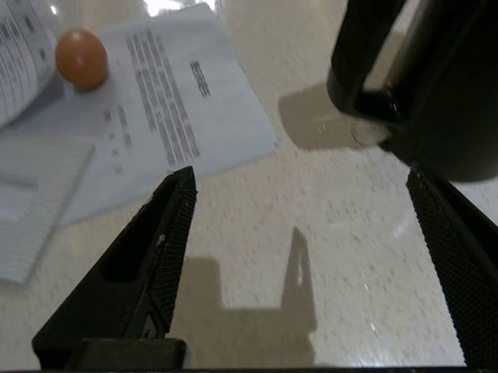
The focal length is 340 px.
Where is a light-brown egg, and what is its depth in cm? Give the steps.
Pixel: (82, 61)
Opposite edges: (64, 77), (100, 41)
Apparent size = sqrt((100 - 64)^2 + (77 - 41)^2) = 51 px
True size: about 4.8 cm
Distance = focal length * true size / apparent size = 340 * 4.8 / 51 = 32.0 cm
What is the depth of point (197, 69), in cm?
33.5
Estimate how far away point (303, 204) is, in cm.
27.5
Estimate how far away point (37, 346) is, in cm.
6.4
